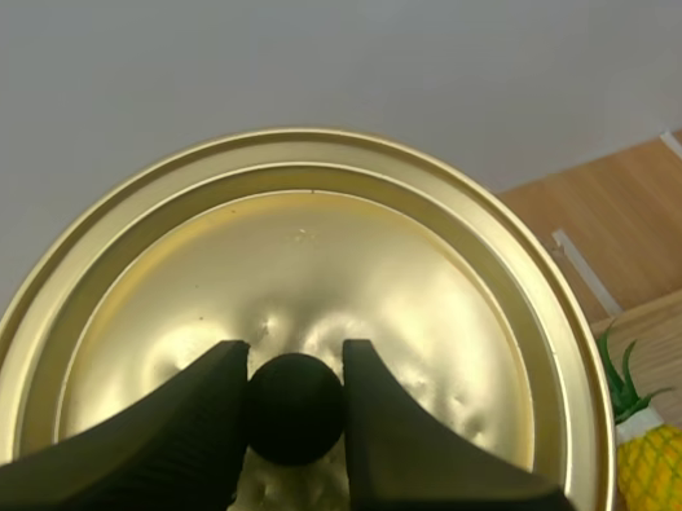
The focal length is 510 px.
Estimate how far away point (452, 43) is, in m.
0.31
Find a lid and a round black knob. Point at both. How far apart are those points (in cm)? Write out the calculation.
Lid: at (284, 241), depth ~ 14.9 cm
Round black knob: at (295, 393), depth ~ 11.5 cm
Offset in the image plane ~ 3.5 cm
Depth offset = 14.9 - 11.5 = 3.4 cm
Total distance = sqrt(offset in the image plane**2 + depth offset**2) = sqrt(3.5**2 + 3.4**2) = 4.9 cm
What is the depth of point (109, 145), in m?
0.28
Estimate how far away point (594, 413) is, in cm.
13.1
